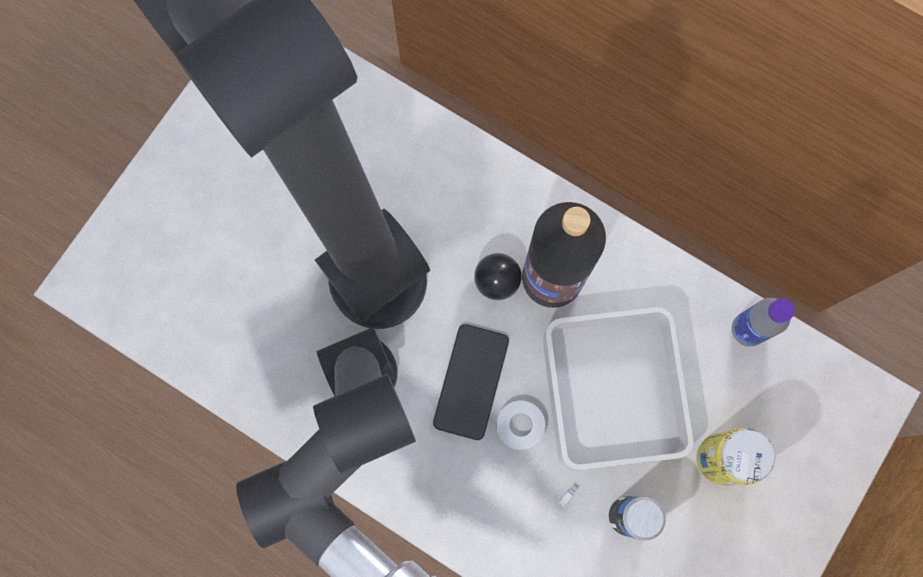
The distance from the ball @ (497,276) to the bin @ (616,389) is 0.8 ft.
The distance from the point at (614,453) to the phone @ (471,382) is 0.7 ft.
The distance from the point at (321,235) to the point at (338,55) is 1.1 ft.
